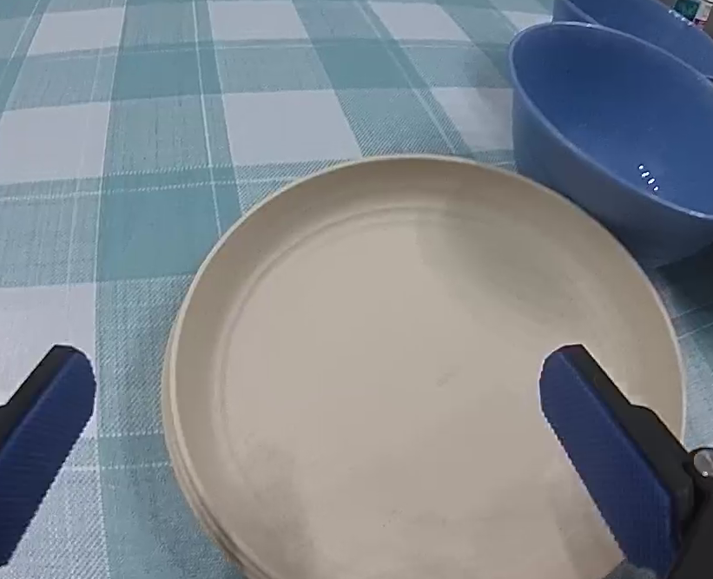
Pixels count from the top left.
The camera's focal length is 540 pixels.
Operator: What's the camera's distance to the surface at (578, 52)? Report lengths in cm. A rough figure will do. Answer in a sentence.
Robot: In camera coordinates, the surface at (578, 52) has a depth of 29 cm.
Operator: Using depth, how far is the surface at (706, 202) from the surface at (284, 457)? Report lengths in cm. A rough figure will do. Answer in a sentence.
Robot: The vector from the surface at (706, 202) to the surface at (284, 457) has a length of 27 cm.
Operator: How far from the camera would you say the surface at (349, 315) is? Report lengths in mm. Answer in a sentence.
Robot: Measured from the camera, the surface at (349, 315) is 229 mm away.
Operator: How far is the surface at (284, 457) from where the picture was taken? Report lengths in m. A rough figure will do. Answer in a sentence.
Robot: From the viewpoint of this photo, the surface at (284, 457) is 0.19 m away.
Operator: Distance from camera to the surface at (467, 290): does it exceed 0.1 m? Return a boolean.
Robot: True
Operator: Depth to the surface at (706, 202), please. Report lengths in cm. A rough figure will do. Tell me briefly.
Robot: The surface at (706, 202) sits 27 cm from the camera.
